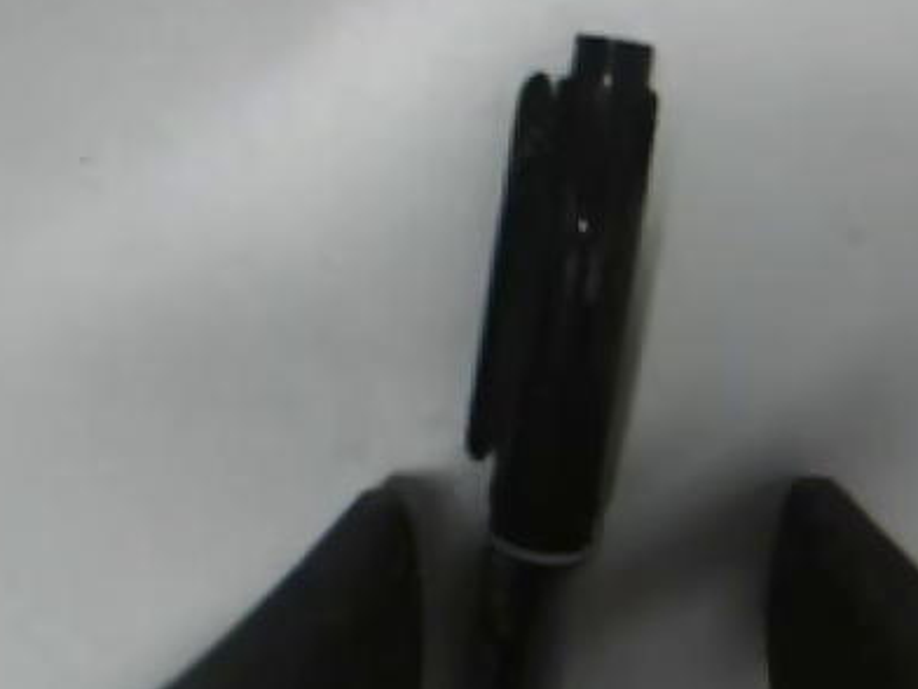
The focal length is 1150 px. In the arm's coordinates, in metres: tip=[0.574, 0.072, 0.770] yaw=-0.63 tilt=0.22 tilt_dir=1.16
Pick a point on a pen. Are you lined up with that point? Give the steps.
Pen: at (570, 287)
Where the gripper would land: (597, 580)
Error right in the image ≈ -0.002 m
Error up in the image ≈ 0.033 m
Image right, in the arm's axes = (cos(yaw), sin(yaw)) = (cos(-0.63), sin(-0.63)) = (0.808, -0.589)
Image up, in the arm's axes = (-sin(yaw), cos(yaw)) = (0.589, 0.808)
Move = error right * image right + error up * image up = -0.002 * (0.808, -0.589) + 0.033 * (0.589, 0.808) = (0.018, 0.028) m
Target = tip + move = (0.574, 0.072) + (0.018, 0.028) = (0.592, 0.100) m
Distance to move = sqrt(0.018^2 + 0.028^2) = 0.033 m
Lined up (within 0.02 m)? 0.033 >= 0.02, so no
